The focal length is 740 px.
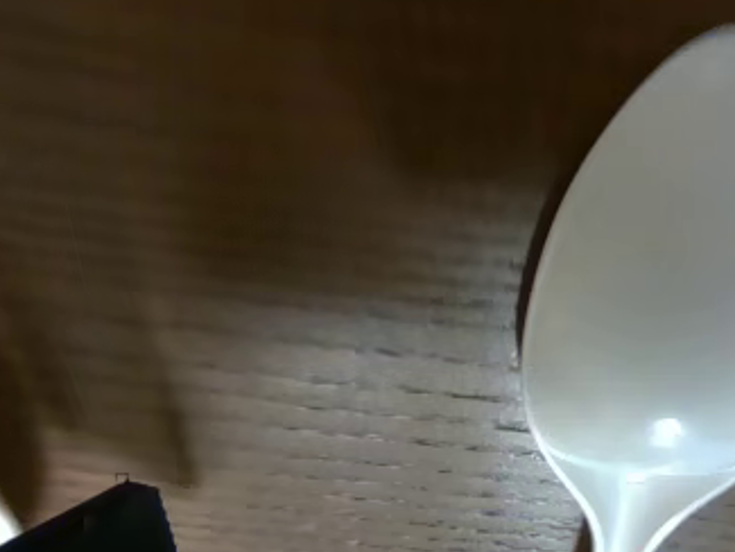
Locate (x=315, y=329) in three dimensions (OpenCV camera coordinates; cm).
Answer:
(-0.6, 0.6, 9.3)

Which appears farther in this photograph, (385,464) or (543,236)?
(385,464)

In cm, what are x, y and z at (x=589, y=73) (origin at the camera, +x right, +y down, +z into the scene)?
(2.3, -2.1, 7.3)

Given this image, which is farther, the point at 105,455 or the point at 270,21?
the point at 105,455

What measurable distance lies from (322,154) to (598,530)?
6.7cm

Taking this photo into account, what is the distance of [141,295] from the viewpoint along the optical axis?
0.308 ft

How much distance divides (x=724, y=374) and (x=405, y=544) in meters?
0.054

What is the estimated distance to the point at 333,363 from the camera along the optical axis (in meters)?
0.095

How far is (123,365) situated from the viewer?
100 millimetres

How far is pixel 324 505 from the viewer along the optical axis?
0.108 m

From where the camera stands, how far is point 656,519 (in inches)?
3.90

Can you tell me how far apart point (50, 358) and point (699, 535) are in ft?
0.303

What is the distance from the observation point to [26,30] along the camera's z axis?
0.080m

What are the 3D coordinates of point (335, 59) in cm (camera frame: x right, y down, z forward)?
(-0.3, -2.2, 7.7)

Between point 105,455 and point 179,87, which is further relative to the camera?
point 105,455

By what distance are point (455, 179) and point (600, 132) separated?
0.017 meters

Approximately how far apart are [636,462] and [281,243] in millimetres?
53

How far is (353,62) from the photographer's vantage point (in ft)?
0.250

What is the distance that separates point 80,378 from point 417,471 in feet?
0.148

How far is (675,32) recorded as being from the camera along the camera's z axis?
0.070 metres

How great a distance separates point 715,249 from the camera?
3.08 inches
